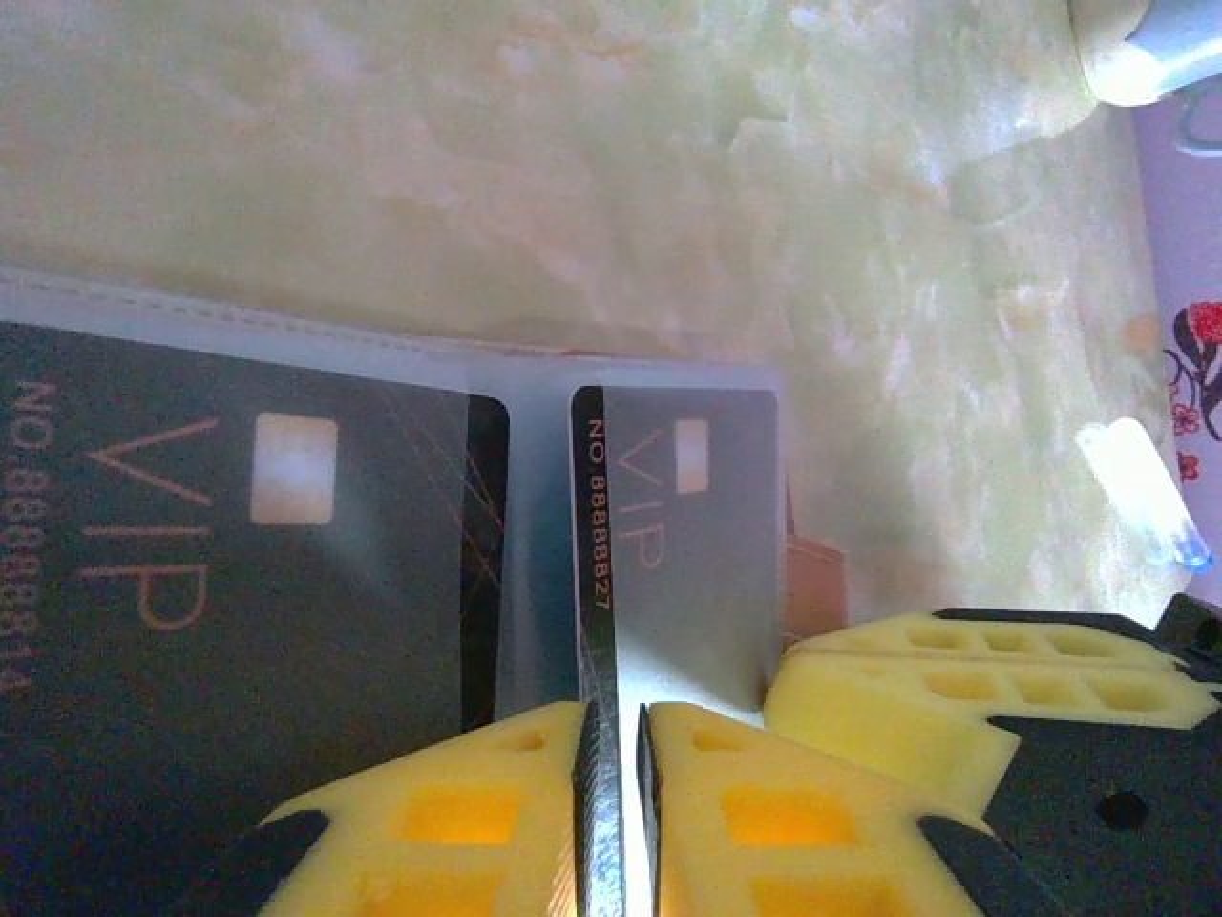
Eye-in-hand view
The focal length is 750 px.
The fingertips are 1.9 centimetres off the tabletop.
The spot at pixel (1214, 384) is 1.7 centimetres above the tabletop.
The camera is 8.9 centimetres above the tabletop.
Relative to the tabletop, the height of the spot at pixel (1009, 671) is 4.4 centimetres.
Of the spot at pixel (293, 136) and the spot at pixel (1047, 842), the spot at pixel (1047, 842) is higher.
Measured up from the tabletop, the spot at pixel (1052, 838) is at 5.4 centimetres.
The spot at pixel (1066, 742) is 5.6 centimetres above the tabletop.
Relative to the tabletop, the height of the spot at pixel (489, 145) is 0.0 centimetres.
